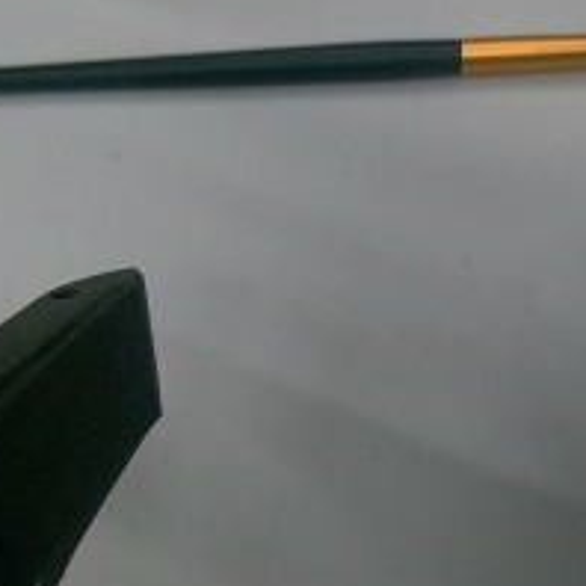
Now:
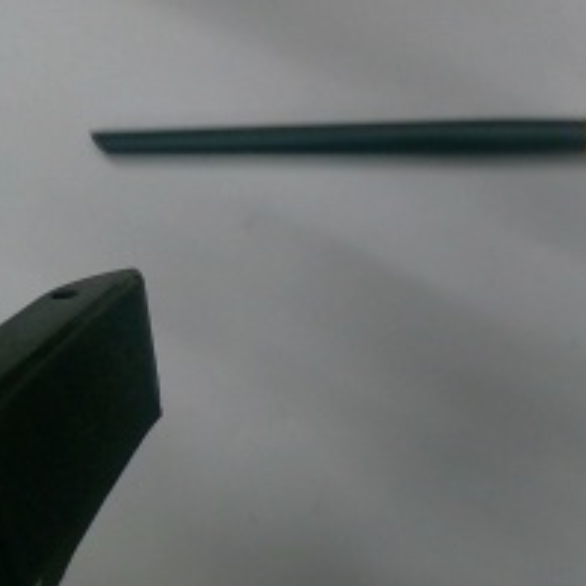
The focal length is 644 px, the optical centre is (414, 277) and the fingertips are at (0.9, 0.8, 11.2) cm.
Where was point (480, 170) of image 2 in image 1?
[355, 94]
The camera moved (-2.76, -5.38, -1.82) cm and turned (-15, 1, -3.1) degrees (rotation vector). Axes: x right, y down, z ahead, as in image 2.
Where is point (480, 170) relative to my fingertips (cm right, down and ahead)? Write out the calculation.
In image 1: (355, 94)
Lens distortion: small
With the camera's turn undone = (355, 94) rotated by (15, -1, 3.1) degrees = (352, -112)
Shift in y = -112 - 170 = -282 px
Pixels from centre = -112 - 277 = -389 px
Depth = (focal length × move down - pixels from centre × move ahead) / shift = (644 × (-5.38) - (-389) × (-1.82)) / (-282) = (-3464.72 - 707.98) / (-282) = -4172.7 / (-282) = 14.8 cm
Right of the camera = (x - centre x) × depth / focal length = (480 - 414) × 14.8 / 644 = 1.5 cm
Down from the camera = (y - centre y) × depth / focal length = (170 - 277) × 14.8 / 644 = -2.5 cm
From the fingertips = (right, down, depth) - fingertips = (1.5, -2.5, 14.8) - (0.9, 0.8, 11.2) = (0.6, -3.3, 3.6) cm
Between the fingers? no
